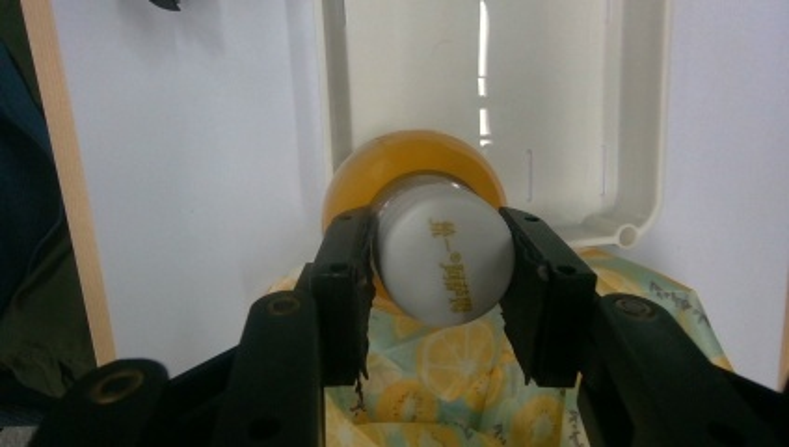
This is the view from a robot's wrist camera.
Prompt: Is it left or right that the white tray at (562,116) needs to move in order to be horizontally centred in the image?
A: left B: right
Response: A: left

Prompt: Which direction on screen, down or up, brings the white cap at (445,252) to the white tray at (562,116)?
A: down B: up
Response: B: up

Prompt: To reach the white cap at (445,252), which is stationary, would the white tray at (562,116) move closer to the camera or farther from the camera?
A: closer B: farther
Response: A: closer

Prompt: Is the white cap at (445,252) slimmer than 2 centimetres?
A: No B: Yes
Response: A: No

